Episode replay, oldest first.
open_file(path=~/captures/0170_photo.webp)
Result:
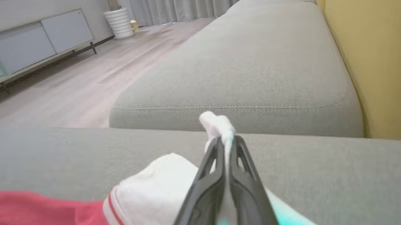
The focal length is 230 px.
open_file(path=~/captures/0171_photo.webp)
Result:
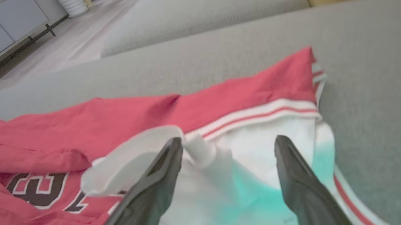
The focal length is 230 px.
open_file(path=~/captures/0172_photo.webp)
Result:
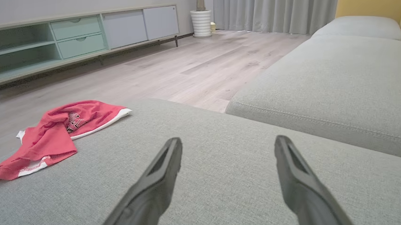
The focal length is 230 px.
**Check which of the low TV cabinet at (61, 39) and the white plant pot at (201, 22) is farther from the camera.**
The white plant pot.

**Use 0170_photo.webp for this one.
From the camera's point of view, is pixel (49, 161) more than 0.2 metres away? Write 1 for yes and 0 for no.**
1

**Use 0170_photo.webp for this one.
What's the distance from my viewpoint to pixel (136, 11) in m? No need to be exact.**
Approximately 4.0 metres.

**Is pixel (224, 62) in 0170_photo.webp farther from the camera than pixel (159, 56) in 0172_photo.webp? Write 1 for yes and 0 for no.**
0

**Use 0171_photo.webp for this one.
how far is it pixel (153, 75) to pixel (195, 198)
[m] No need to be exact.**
Approximately 0.2 metres.

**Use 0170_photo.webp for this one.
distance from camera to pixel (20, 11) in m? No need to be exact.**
Approximately 2.4 metres.

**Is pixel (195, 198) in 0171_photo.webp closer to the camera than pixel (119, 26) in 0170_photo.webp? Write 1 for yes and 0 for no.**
1

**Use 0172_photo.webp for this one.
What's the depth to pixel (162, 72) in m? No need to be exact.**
Approximately 2.1 metres.

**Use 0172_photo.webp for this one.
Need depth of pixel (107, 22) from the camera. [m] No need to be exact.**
Approximately 2.3 metres.

